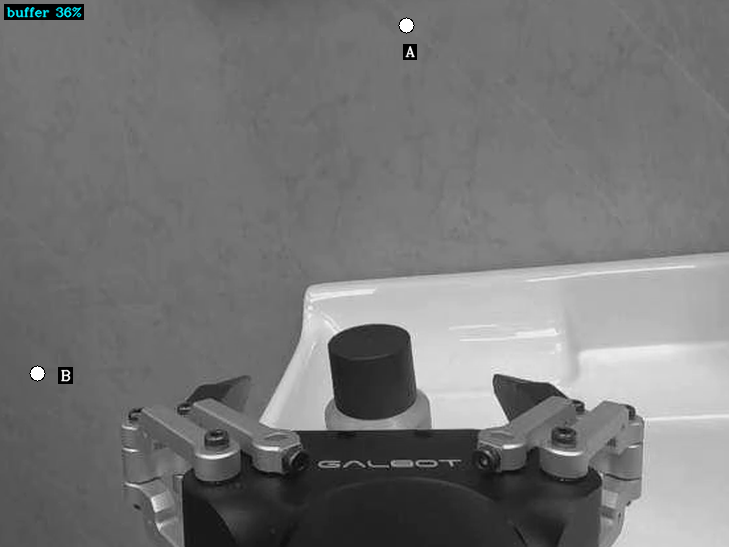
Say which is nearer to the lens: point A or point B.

Point A is the nearer one.

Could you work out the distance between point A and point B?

Looks like 19.5 inches.

